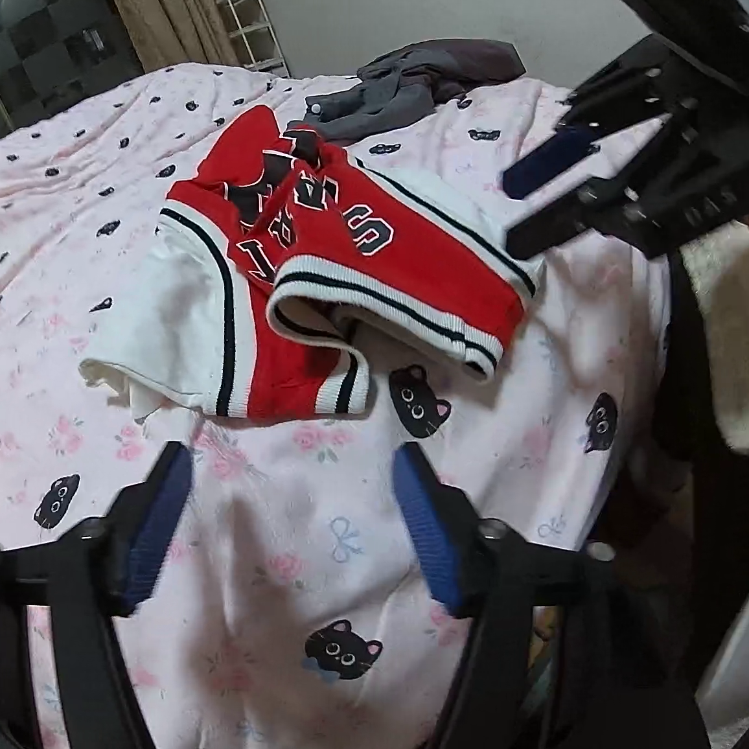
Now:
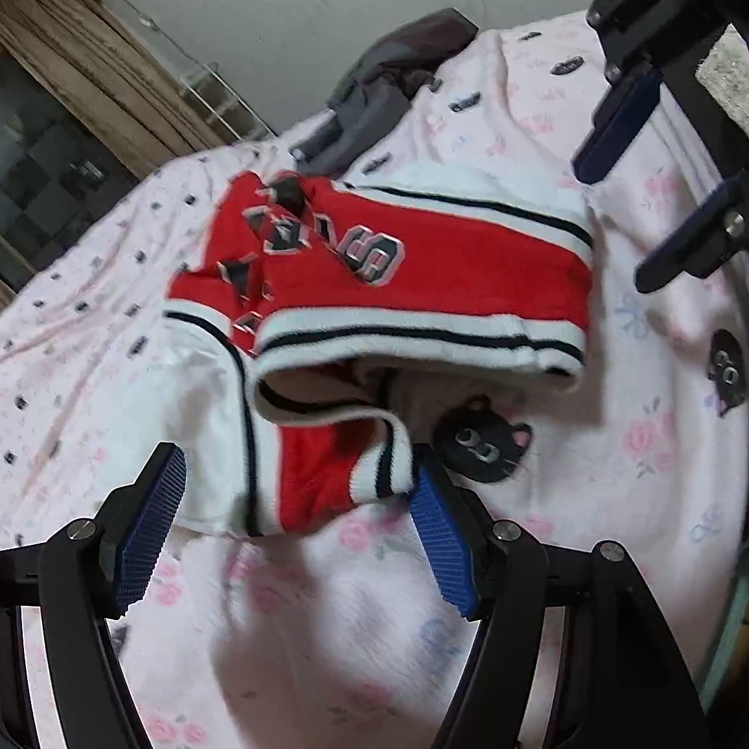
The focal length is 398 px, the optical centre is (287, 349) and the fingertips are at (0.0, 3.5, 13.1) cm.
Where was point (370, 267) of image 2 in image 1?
[364, 240]
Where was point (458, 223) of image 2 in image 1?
[441, 235]
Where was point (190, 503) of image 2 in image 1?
[169, 377]
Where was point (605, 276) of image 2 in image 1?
[534, 317]
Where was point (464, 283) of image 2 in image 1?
[433, 281]
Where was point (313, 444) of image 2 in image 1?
[286, 354]
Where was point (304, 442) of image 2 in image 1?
[278, 351]
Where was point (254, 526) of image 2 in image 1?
[223, 408]
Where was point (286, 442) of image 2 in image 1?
[263, 347]
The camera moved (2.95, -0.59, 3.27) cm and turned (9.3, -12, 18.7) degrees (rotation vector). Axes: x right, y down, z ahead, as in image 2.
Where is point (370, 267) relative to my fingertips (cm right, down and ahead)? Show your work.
In image 1: (364, 240)
Lens distortion: small
Corrected for the turn = (364, 240) rotated by (-9.3, 12, -18.7) degrees = (419, 269)
Shift in x = 419 - 370 = 49 px
Pixels from centre = 419 - 287 = 132 px
Depth = (focal length · move right - pixels from centre · move ahead) / shift = (398 · 2.95 - 132 · 3.27) / 49 = (1174.1 - 431.64) / 49 = 742.46 / 49 = 15.2 cm
Right of the camera ≈ 3.3 cm
Down from the camera ≈ -3.2 cm
From the fingertips = (right, down, depth) - fingertips = (3.3, -3.2, 15.2) - (0.0, 3.5, 13.1) = (3.3, -6.7, 2.1) cm
If I closed now, would that point be between the fingertips? no
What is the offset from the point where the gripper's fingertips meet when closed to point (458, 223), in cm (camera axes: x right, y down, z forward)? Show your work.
In image 1: (441, 235)
Lens distortion: too large to triangulate
Estimated depth ≈ 12.9 cm
Right of the camera ≈ 6.2 cm
Down from the camera ≈ -4.6 cm
From the fingertips = (right, down, depth) - fingertips = (6.2, -4.6, 12.9) - (0.0, 3.5, 13.1) = (6.2, -8.1, -0.2) cm
If I closed now, would that point be between the fingertips? no
